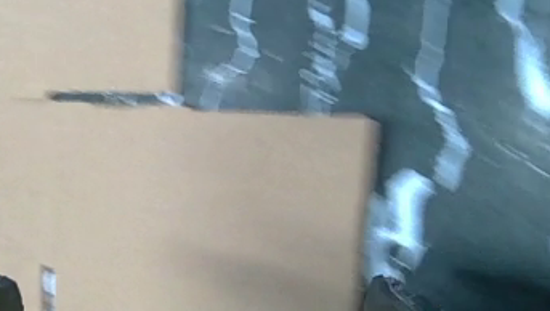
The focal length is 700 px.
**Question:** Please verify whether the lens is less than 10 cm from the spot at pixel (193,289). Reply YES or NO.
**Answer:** NO.

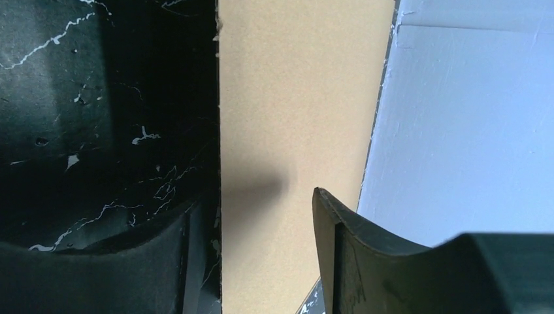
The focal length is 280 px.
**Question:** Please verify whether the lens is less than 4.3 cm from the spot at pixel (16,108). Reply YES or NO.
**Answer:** NO.

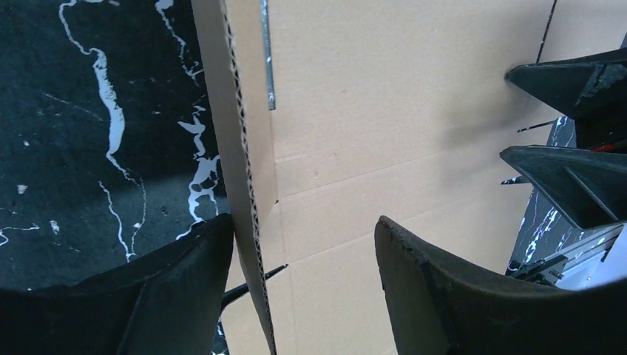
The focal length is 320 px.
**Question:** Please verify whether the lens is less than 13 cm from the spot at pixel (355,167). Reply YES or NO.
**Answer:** NO.

